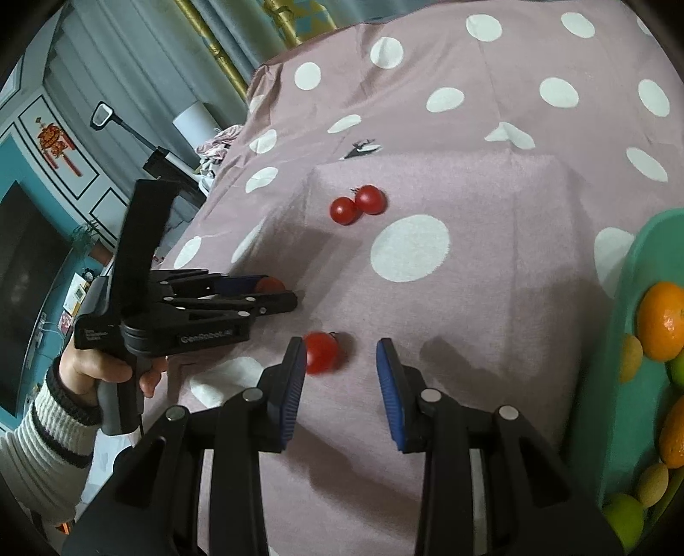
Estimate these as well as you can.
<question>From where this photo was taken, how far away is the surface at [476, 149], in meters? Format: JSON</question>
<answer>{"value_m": 0.201}</answer>
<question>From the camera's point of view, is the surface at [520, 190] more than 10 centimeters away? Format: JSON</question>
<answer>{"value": true}</answer>
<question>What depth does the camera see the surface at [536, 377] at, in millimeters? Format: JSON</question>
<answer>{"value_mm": 92}</answer>
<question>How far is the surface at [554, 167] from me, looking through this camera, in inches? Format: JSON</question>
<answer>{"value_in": 5.8}</answer>
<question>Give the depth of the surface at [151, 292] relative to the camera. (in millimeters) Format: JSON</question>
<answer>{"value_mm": 151}</answer>
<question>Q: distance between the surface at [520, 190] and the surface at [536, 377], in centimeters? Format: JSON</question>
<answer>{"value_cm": 15.0}</answer>
